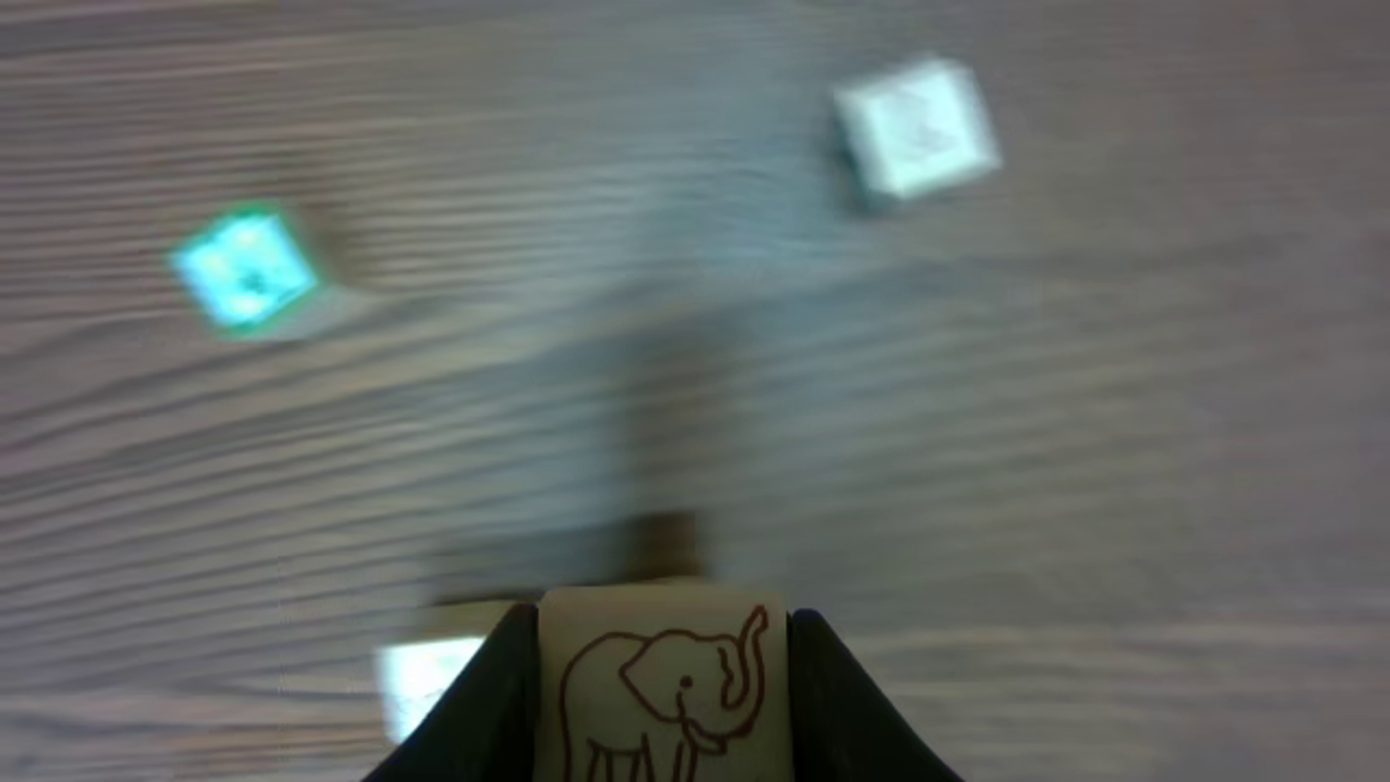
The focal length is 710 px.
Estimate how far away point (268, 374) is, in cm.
22.0
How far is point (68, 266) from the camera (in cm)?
21.7
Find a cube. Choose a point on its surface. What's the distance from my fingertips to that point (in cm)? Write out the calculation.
Where the fingertips would meet: pixel (687, 646), depth ≈ 9.5 cm
Cube: pixel (915, 120), depth ≈ 18.2 cm
Ahead = object depth − fingertip depth = 18.2 − 9.5 = 8.7 cm
Right of the fingertips ≈ 5.9 cm
Down from the fingertips ≈ -10.4 cm
Distance = √(ahead² + right² + down²) = √(8.7² + 5.9² + (-10.4)²) = 14.8 cm
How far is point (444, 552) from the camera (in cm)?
22.4
